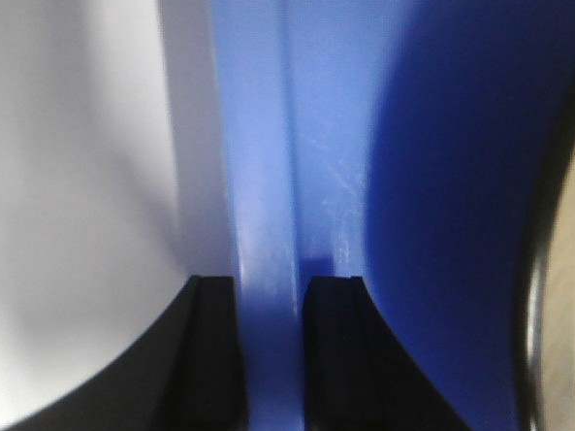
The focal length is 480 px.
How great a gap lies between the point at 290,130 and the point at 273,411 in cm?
6.8

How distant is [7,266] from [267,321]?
0.285 feet

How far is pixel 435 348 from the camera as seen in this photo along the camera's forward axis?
0.451ft

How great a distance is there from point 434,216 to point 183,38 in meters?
0.08

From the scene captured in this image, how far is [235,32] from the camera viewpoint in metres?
0.10

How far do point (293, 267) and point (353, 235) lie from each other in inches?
1.30

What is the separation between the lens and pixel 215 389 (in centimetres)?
7.8

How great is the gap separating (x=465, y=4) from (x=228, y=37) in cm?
6.8

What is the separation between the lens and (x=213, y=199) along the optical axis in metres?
0.13

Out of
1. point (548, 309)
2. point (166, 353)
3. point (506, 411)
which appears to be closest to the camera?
point (166, 353)

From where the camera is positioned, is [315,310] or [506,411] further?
[506,411]

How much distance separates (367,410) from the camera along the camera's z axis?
0.234 ft

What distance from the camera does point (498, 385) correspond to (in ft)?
0.44

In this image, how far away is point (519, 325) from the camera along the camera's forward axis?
0.263 feet

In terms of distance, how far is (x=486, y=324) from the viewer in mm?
136

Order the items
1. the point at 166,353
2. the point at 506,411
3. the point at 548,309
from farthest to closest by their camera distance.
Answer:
the point at 506,411 > the point at 548,309 > the point at 166,353

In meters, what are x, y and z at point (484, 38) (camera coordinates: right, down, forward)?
(0.053, -0.048, 0.129)

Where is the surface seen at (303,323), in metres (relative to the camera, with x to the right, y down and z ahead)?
(0.003, 0.023, 0.102)

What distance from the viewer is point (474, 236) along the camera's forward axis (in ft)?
0.45

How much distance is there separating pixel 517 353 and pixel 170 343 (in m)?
0.06

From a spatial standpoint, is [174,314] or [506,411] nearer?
[174,314]

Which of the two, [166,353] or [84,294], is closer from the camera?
[166,353]

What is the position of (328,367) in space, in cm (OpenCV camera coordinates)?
(0.7, 2.5, 8.0)
